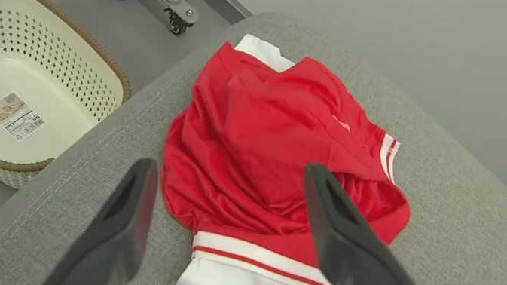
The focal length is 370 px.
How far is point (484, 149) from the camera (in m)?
0.730
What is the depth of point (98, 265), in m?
0.069
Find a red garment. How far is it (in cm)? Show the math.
Pixel: (270, 121)
Edge pixels: (171, 126), (408, 216)
Size in the image = √((408 - 171)² + (216 - 126)²) = 254 px
Real size ≈ 20.7 cm
Depth = focal length × real size / size in the image = 370 × 20.7 / 254 = 30.2 cm
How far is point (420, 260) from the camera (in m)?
0.326
